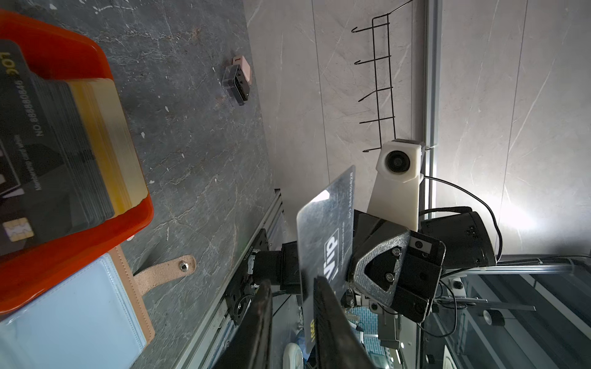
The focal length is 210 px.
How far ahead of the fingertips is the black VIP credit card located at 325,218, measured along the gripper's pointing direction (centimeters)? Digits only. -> 1.8
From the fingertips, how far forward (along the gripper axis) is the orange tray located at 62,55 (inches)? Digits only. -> 3.6
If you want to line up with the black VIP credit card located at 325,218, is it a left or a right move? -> right
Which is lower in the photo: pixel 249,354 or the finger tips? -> pixel 249,354
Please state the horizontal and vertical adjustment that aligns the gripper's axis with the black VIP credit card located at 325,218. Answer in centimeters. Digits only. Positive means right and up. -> [1.5, 2.6]
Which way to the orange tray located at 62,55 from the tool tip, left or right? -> left
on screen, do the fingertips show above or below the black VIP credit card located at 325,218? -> below
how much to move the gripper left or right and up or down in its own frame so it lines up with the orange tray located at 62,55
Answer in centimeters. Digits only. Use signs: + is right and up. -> [-14.9, 9.2]
